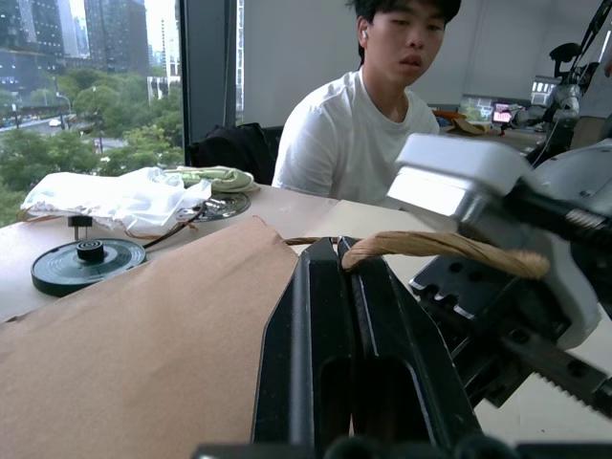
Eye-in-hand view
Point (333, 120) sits 32.7 inches from the camera.
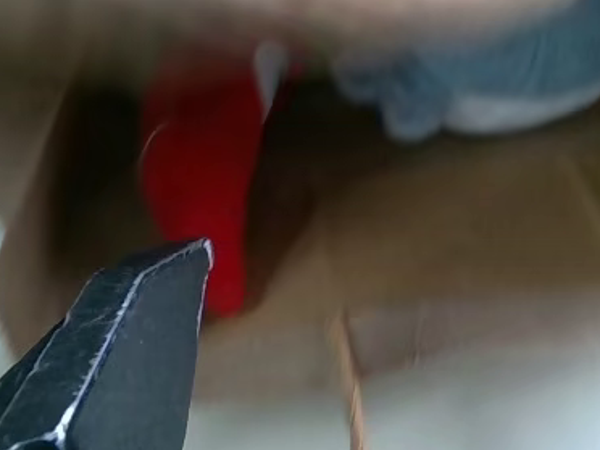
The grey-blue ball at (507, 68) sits 6.7 inches from the camera.
